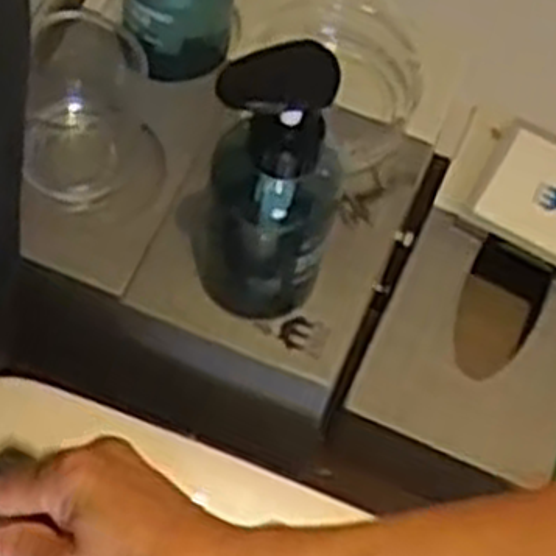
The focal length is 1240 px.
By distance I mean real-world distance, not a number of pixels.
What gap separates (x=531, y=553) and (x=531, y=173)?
1.177ft

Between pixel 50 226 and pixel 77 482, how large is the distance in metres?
0.18

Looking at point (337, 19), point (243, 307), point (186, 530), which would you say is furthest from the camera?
point (337, 19)

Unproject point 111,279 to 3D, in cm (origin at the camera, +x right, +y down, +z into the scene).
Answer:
(-8.9, 0.1, 65.8)

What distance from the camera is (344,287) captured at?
675 millimetres

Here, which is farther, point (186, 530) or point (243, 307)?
point (243, 307)

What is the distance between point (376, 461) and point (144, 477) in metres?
0.24

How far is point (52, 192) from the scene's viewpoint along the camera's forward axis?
2.203 ft

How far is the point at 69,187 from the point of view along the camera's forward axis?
26.87 inches

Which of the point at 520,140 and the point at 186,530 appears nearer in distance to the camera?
the point at 186,530

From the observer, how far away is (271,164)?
0.56 m

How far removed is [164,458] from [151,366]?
0.09m

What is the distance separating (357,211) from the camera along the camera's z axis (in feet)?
2.30

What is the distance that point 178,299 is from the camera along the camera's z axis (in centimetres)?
66.9

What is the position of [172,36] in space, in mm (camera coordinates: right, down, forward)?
(-62, -141, 723)

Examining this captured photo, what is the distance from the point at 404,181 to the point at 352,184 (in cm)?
2.9

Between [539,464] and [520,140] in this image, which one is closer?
[539,464]

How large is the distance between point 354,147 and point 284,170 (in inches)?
6.58

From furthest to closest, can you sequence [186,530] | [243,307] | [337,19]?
[337,19] → [243,307] → [186,530]

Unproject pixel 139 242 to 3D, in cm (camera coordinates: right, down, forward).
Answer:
(-7.7, -2.0, 68.2)

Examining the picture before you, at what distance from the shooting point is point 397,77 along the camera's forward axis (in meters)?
0.74

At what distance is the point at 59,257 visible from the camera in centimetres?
65.3

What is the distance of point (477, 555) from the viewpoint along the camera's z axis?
0.48 m
